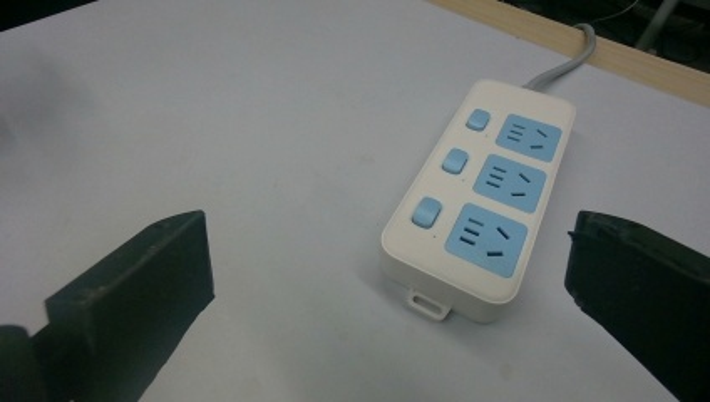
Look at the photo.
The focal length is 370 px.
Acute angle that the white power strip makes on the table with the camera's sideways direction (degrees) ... 60
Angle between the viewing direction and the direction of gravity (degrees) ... 37
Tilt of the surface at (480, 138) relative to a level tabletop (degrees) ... 1
